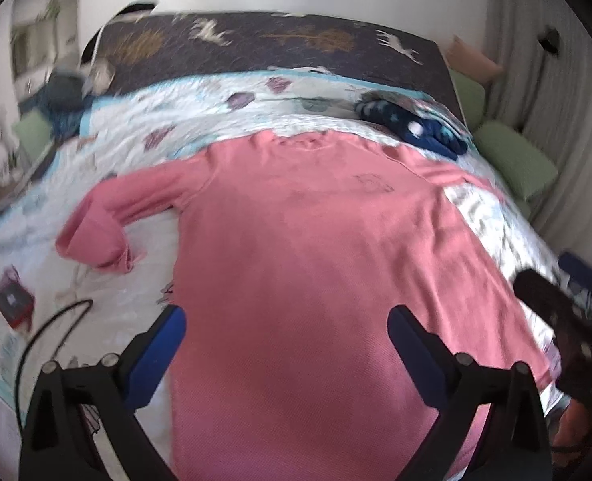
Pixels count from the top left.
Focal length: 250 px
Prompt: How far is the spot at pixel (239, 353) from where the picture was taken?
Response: It's roughly 16.1 cm from the lens.

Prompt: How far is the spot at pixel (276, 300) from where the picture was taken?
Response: It's roughly 19.3 cm from the lens.

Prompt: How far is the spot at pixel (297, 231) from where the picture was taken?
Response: It's roughly 24.9 cm from the lens.

